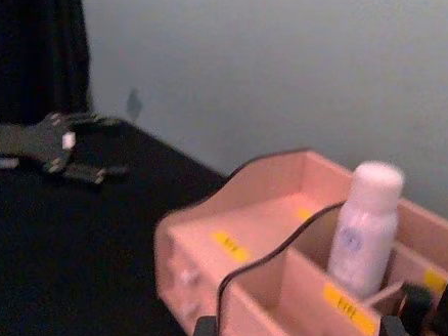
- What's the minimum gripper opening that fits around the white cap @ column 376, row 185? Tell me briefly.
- Looks like 3.4cm.
